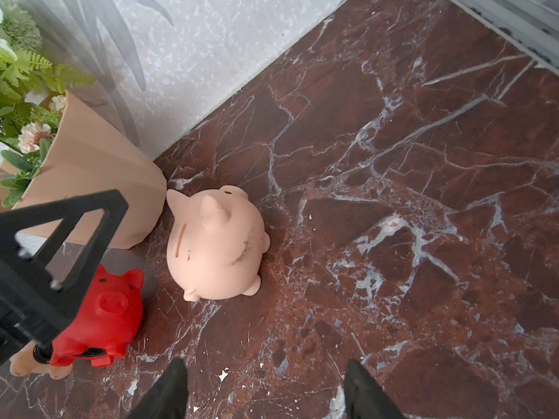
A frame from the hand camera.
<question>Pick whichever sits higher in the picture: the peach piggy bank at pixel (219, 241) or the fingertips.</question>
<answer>the peach piggy bank at pixel (219, 241)</answer>
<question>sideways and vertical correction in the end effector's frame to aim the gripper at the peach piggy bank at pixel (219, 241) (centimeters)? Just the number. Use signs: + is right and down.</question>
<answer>(-4.3, 4.6)</answer>
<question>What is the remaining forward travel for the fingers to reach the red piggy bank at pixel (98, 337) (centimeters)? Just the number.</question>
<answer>16.6</answer>
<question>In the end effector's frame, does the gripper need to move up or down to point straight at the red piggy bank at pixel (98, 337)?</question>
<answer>down</answer>
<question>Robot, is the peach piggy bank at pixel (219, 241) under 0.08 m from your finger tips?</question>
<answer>no</answer>
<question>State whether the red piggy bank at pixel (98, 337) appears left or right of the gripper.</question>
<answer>left</answer>
